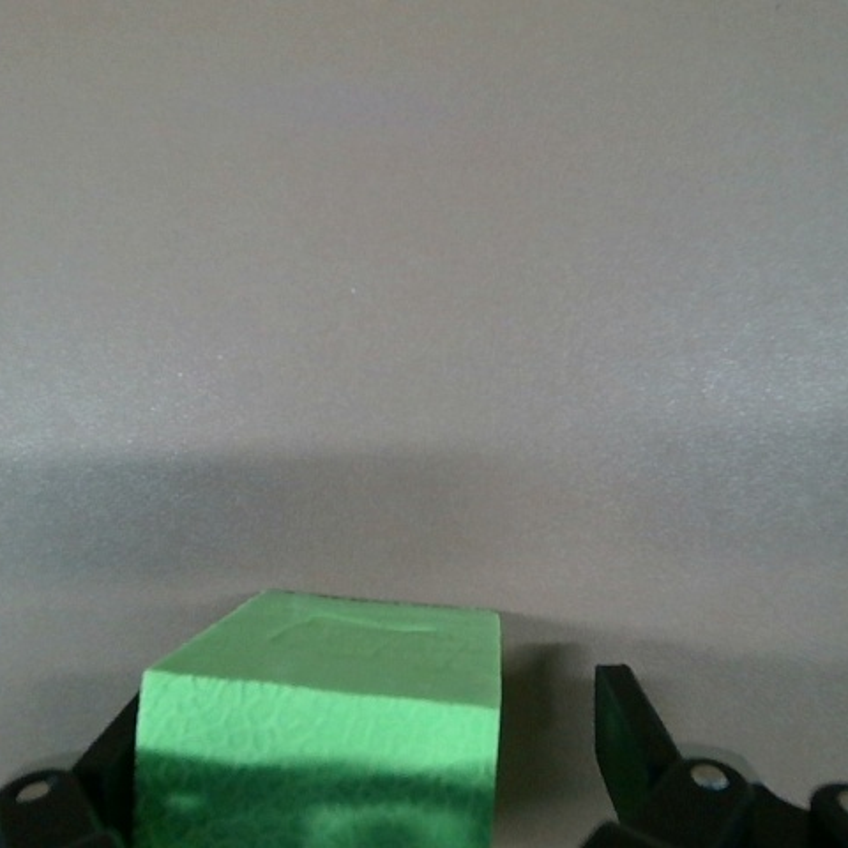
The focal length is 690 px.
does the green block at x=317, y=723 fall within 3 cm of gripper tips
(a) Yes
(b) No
b

